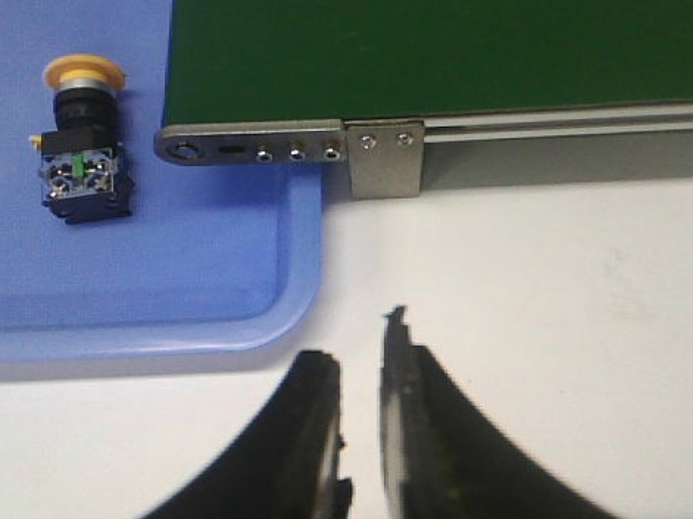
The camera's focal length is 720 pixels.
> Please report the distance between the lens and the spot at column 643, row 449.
Roughly 0.315 m from the viewpoint.
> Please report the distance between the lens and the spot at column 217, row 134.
Roughly 0.297 m from the viewpoint.
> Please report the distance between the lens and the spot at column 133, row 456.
Roughly 0.323 m from the viewpoint.
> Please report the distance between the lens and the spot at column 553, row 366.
Roughly 0.330 m from the viewpoint.
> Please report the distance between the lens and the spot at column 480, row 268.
Roughly 0.348 m from the viewpoint.
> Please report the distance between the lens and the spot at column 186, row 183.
Roughly 0.366 m from the viewpoint.
